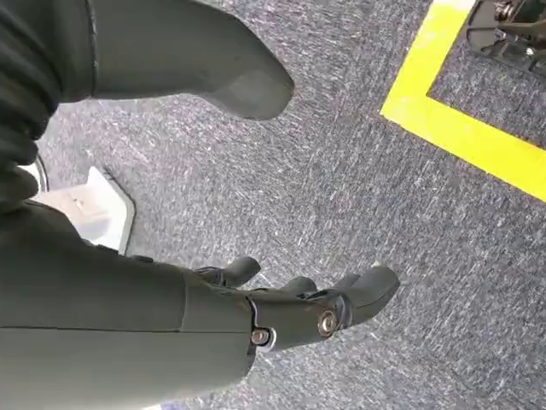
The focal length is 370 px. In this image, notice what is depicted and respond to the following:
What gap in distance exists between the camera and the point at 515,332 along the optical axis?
0.540 m

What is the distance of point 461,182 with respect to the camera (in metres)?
0.566

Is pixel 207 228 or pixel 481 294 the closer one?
pixel 481 294

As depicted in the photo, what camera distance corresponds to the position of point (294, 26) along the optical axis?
0.738 metres

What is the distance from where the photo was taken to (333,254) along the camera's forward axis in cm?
74.3

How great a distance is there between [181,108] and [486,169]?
2.494ft

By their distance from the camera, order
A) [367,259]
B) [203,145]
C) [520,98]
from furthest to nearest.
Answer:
[203,145] > [367,259] > [520,98]

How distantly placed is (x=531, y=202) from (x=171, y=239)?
90.2cm

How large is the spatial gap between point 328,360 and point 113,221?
2.710ft

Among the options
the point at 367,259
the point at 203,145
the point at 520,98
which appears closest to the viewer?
the point at 520,98

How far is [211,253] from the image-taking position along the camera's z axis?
3.261ft

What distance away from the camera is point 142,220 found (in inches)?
47.08

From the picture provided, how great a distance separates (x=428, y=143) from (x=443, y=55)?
137 millimetres

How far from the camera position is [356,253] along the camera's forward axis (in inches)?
27.84

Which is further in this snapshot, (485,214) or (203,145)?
(203,145)

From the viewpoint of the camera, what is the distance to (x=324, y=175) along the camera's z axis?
732 millimetres

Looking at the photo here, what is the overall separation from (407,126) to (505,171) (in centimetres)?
16.8

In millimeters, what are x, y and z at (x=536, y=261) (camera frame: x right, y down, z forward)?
(385, 83, 511)

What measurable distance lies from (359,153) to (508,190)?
10.01 inches

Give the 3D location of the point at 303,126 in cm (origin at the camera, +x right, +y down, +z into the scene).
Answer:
(6.3, -15.9, 75.2)

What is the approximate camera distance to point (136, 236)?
4.047 feet

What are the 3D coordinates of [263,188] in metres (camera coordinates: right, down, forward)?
(-0.021, -0.038, 0.844)

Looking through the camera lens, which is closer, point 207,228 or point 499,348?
point 499,348
